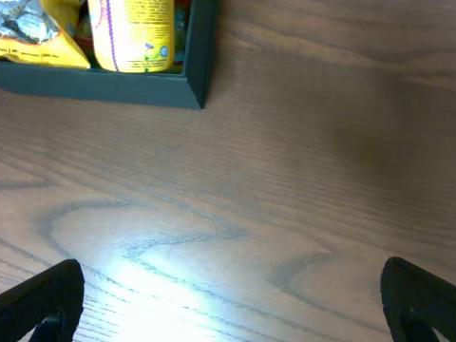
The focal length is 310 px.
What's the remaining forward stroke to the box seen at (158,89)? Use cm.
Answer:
about 18.6 cm
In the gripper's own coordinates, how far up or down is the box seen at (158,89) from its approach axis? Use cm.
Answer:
2.6 cm up
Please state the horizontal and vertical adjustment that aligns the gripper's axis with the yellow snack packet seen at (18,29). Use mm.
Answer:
166 mm left, 71 mm up
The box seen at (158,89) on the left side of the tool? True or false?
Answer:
true
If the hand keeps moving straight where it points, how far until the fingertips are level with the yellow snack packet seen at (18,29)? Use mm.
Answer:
about 192 mm
